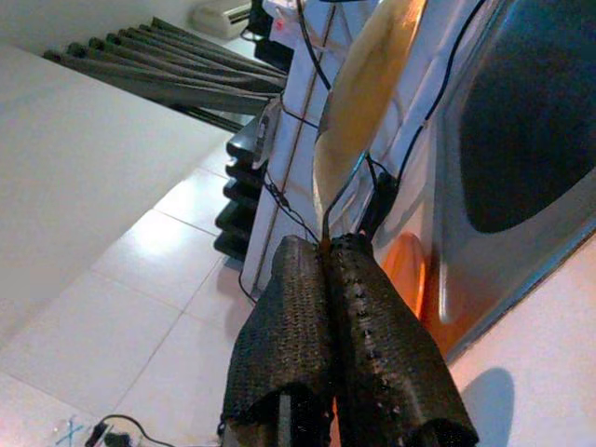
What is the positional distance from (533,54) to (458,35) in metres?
0.12

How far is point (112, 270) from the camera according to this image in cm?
94.8

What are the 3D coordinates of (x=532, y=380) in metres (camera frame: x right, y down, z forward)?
(0.083, 0.057, 0.133)

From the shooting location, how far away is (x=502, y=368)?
0.497ft

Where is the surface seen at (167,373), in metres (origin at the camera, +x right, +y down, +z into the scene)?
(-0.279, 0.331, 0.810)

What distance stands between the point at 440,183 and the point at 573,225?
0.787 ft

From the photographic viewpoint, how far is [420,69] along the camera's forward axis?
536mm

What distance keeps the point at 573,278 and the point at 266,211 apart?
0.66 meters

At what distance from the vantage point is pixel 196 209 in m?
1.14

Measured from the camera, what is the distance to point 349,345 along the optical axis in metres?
0.06

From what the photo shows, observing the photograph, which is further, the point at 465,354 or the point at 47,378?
the point at 47,378

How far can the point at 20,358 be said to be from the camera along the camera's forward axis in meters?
0.78

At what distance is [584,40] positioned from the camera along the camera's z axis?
0.38 metres

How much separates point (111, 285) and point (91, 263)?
0.289 ft

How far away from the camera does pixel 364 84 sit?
4.01 inches

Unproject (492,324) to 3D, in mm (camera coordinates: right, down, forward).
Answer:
(89, 47, 170)

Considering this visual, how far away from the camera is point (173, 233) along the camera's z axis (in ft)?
3.48

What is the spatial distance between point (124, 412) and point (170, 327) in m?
0.19

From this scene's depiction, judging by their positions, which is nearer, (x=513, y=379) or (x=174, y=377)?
(x=513, y=379)

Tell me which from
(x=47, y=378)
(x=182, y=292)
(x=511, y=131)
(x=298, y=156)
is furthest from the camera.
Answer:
(x=182, y=292)

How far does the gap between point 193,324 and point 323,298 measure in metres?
0.89

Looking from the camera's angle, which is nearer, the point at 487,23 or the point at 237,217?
the point at 487,23

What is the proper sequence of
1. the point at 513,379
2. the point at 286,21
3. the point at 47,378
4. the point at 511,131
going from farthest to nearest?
the point at 47,378 → the point at 286,21 → the point at 511,131 → the point at 513,379
